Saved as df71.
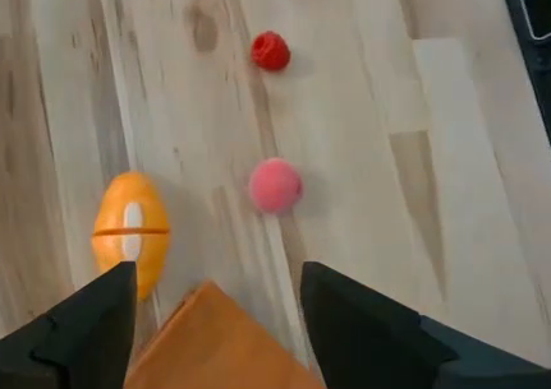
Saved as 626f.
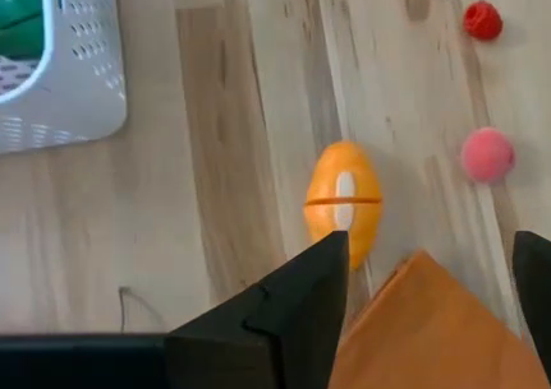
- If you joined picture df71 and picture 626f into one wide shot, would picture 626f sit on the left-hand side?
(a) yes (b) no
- a
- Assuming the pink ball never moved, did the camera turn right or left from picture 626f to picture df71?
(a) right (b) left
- a
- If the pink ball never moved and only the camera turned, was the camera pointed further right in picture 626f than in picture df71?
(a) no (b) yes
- a
